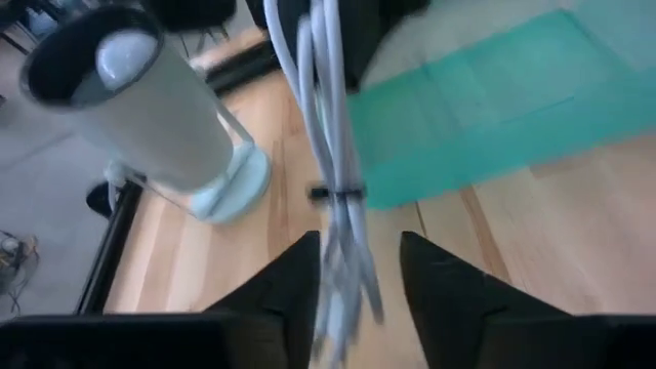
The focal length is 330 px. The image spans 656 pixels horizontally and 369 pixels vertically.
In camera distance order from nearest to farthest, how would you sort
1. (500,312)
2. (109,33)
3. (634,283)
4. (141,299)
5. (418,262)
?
(500,312)
(418,262)
(634,283)
(109,33)
(141,299)

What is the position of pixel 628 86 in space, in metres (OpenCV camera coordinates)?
(0.263, -0.091, 0.291)

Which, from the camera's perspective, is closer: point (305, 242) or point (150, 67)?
point (305, 242)

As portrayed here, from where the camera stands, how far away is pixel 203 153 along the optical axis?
35.1 cm

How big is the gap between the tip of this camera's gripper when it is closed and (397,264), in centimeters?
20.9

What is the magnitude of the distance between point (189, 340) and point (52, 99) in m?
0.314

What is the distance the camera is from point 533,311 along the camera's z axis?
5.9cm

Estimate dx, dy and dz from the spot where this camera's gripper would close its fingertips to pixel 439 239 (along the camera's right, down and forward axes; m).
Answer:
(0.089, 0.027, 0.195)

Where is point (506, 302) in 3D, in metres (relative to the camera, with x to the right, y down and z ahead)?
(0.033, 0.021, 0.061)

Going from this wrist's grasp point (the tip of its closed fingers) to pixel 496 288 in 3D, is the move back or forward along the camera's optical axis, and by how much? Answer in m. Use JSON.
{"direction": "back", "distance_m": 0.042}

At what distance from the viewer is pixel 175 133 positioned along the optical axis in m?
0.311

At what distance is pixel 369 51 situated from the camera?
0.462ft

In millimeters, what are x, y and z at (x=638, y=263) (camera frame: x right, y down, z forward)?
(214, 52, 229)

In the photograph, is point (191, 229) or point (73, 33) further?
point (191, 229)

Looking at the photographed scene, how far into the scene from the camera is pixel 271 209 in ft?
1.432

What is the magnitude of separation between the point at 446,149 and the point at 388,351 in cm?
19.4

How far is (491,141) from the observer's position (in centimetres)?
31.9

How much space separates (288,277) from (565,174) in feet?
1.031

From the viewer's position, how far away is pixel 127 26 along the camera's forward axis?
0.305 meters

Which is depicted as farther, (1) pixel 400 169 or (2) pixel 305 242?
(1) pixel 400 169

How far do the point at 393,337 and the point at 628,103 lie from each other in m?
0.289

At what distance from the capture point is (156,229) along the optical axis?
0.519 m

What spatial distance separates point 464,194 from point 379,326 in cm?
15.1

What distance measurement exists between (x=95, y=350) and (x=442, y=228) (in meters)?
0.306

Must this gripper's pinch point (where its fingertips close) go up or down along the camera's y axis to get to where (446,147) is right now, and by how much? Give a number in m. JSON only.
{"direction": "up", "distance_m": 0.061}

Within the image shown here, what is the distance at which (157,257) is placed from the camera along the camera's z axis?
47.0cm

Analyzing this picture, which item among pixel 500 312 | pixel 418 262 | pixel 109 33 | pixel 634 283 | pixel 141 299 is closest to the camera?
pixel 500 312
